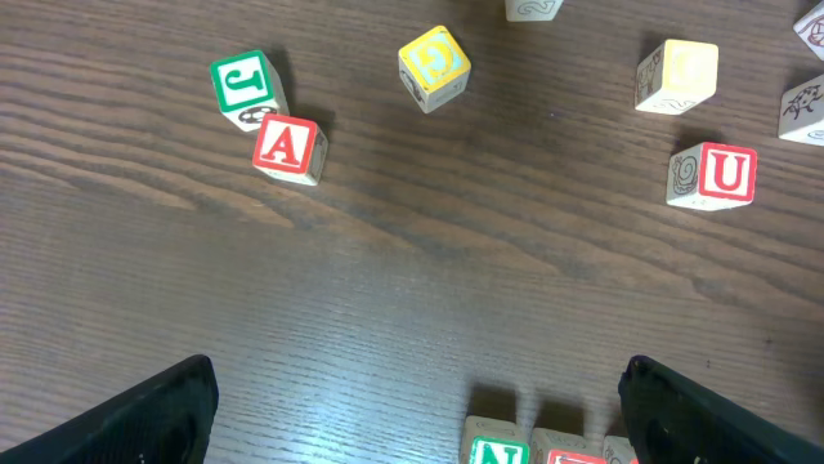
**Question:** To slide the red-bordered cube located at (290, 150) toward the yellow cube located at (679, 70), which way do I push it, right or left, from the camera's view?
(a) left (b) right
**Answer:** b

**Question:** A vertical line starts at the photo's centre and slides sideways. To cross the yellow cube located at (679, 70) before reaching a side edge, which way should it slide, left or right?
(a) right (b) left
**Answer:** a

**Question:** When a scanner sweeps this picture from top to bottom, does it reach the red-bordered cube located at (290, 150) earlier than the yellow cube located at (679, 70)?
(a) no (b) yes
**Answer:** a

